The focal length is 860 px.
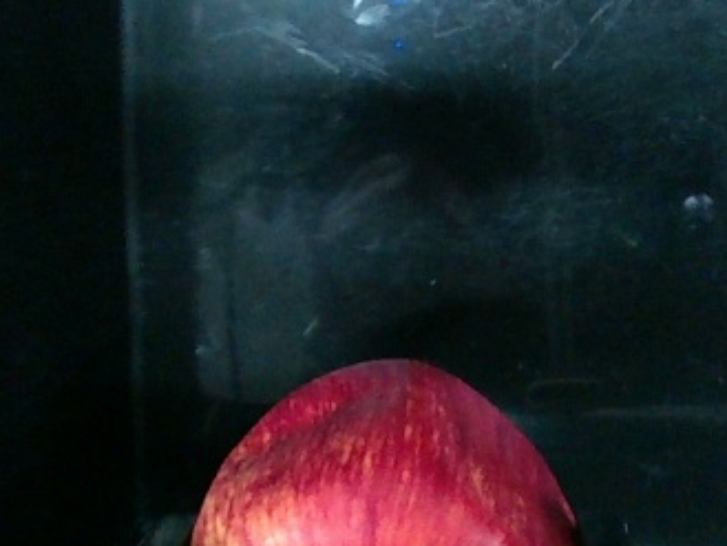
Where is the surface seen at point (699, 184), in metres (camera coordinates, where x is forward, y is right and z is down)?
(0.218, 0.089, -0.023)

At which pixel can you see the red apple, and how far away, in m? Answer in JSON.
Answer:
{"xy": [383, 538], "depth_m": 0.132}

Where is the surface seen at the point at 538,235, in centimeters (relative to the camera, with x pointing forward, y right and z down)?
(22.6, 4.7, -1.0)

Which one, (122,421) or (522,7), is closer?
(522,7)

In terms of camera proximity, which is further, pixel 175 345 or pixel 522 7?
pixel 175 345

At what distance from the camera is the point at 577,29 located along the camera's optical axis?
0.206 m

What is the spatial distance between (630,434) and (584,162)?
0.271 feet

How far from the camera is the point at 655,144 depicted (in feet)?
0.707

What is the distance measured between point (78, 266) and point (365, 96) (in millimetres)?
79

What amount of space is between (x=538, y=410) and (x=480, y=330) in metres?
0.030

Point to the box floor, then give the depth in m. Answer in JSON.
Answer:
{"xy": [615, 127], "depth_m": 0.214}

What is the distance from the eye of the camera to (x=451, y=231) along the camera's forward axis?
226 mm

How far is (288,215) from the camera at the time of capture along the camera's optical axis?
227 mm

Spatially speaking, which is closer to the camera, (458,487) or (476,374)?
(458,487)

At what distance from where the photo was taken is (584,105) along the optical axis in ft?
0.698

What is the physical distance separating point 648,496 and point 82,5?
7.94 inches

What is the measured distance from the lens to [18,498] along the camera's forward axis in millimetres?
184

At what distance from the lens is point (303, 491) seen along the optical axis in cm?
13.9

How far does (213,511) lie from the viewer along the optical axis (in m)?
0.147
